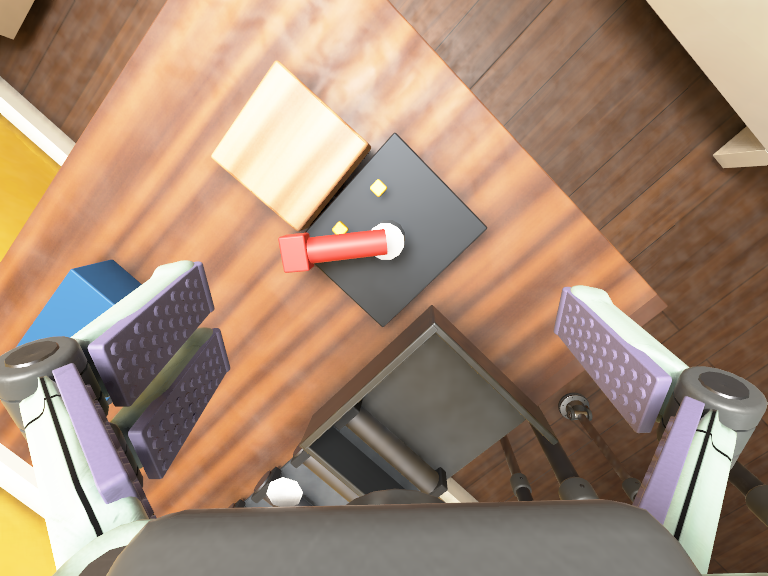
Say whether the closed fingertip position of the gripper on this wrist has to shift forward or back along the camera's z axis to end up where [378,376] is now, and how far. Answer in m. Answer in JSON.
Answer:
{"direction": "forward", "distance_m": 0.202}

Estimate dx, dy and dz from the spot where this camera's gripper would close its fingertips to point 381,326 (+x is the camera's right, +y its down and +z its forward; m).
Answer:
(-0.004, 0.030, 0.240)

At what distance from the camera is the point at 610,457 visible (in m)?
1.00

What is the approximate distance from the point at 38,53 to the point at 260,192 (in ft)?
4.40

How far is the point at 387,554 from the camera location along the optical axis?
0.062ft

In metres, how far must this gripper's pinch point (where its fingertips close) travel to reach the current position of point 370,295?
0.23

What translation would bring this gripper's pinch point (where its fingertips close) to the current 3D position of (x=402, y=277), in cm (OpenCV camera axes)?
(1.7, -1.9, 22.5)

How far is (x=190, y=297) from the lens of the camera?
11.5 cm

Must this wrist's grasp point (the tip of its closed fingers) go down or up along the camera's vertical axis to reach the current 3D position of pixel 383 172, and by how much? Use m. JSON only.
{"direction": "up", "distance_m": 0.113}

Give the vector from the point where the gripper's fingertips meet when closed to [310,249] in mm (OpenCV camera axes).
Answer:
(-61, -40, 170)

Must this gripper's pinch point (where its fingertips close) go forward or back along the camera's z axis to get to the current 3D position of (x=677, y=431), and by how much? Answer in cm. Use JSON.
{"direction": "back", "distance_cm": 6.1}

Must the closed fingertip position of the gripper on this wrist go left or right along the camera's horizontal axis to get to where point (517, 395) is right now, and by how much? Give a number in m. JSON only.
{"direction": "right", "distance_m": 0.125}

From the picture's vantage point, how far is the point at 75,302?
349 mm

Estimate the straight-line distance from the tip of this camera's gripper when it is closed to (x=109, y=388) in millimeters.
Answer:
81

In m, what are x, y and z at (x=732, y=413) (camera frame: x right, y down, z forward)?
(0.071, 0.026, 0.076)

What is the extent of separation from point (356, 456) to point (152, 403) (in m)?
0.34

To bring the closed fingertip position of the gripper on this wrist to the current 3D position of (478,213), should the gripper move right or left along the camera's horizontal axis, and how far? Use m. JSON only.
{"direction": "right", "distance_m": 0.087}

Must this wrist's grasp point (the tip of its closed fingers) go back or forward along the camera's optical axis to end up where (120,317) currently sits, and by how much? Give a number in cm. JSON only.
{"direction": "back", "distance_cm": 4.2}

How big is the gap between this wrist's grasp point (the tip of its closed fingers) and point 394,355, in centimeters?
21.1

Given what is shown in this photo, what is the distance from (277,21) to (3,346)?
0.47 m
